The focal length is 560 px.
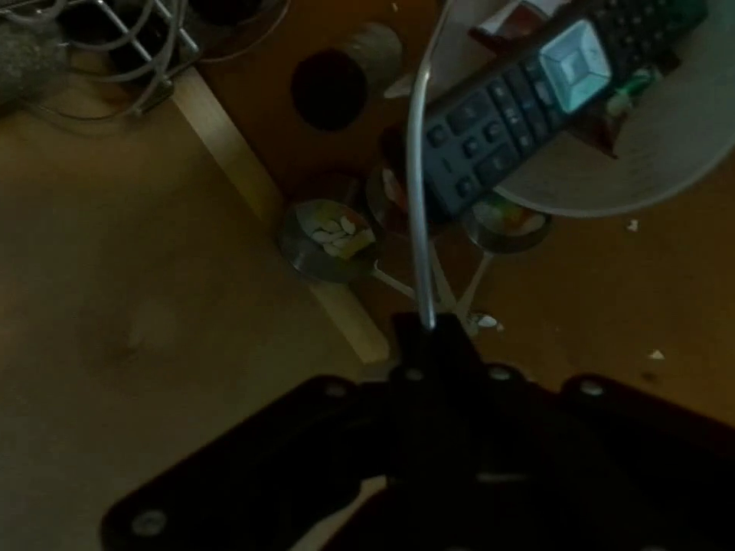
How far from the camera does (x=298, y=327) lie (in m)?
0.463

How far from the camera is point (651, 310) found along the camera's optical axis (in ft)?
1.456

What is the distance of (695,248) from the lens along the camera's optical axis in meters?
0.405

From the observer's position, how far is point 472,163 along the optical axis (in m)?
0.256

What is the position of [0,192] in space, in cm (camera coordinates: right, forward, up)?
(-21.0, 30.7, 4.8)

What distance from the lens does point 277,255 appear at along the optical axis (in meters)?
0.463

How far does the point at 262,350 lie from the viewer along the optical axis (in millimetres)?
428

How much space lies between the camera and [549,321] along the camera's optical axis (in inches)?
18.89

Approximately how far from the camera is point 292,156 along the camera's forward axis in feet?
1.532

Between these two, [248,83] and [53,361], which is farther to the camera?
[248,83]

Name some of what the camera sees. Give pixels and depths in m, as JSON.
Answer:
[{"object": "black remote", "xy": [483, 145], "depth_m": 0.257}]

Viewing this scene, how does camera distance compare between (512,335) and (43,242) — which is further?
(512,335)

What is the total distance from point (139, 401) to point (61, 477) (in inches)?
2.40

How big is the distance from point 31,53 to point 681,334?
0.473m

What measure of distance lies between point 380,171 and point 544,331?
0.197m

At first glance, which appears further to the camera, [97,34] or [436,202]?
[97,34]

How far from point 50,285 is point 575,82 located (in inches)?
11.88

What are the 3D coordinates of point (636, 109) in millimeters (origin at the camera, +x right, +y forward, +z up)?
(144, 315, 89)
